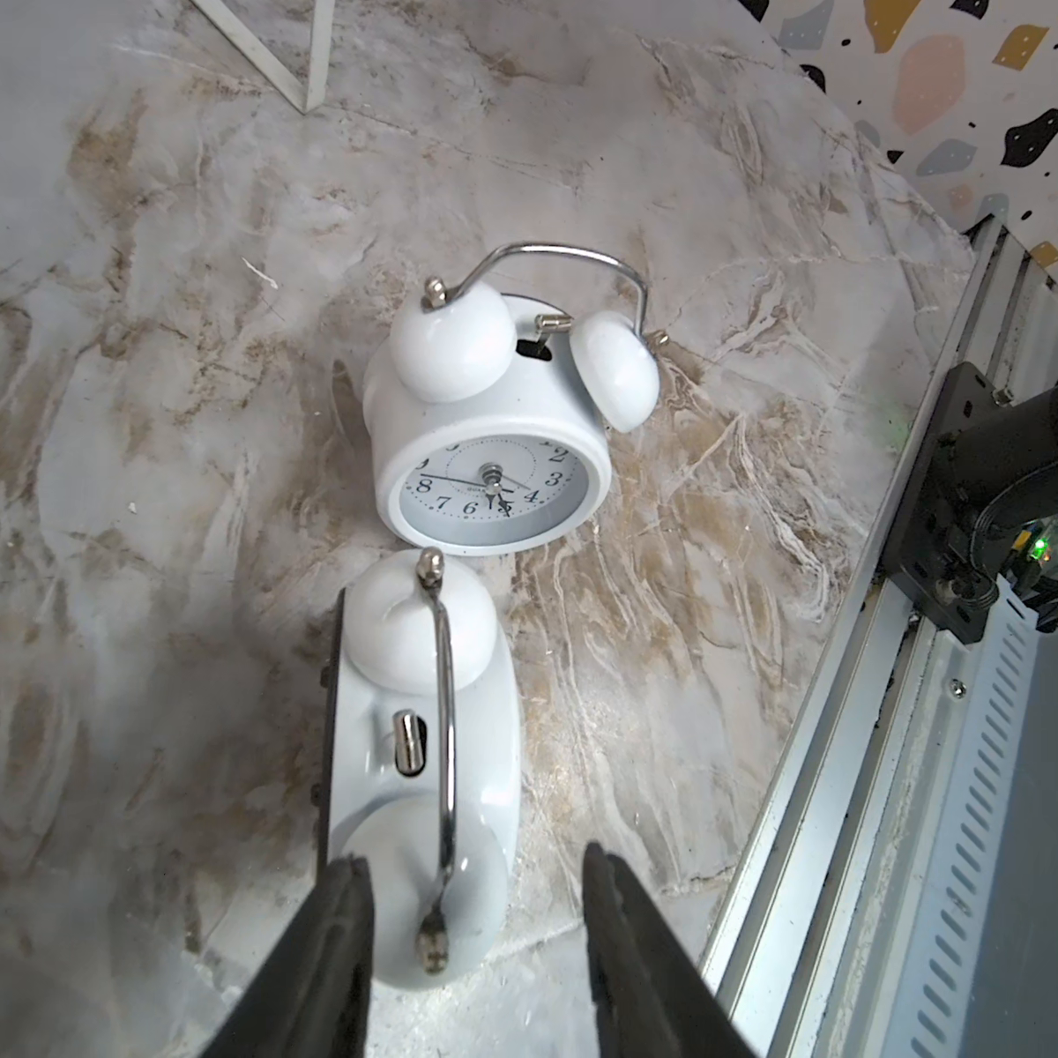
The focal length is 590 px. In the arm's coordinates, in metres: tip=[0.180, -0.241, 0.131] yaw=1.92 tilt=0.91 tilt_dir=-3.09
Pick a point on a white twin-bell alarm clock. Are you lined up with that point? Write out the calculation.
White twin-bell alarm clock: at (495, 383)
Spot straight below the gripper: (446, 874)
Gap right in the picture ≈ 0.015 m
Gap up in the picture ≈ 0.115 m
Picture right, in the arm's axes = (cos(yaw), sin(yaw)) = (cos(1.92), sin(1.92)) = (-0.342, 0.940)
Picture up, in the arm's axes = (-sin(yaw), cos(yaw)) = (-0.940, -0.342)
Move = gap right * picture right + gap up * picture up = 0.015 * (-0.342, 0.940) + 0.115 * (-0.940, -0.342) = (-0.113, -0.025) m
Goal = tip + move = (0.180, -0.241) + (-0.113, -0.025) = (0.067, -0.266) m
Length of the move = sqrt((-0.113)^2 + (-0.025)^2) = 0.116 m
Lined up (within 0.02 m)? 0.116 >= 0.02, so no
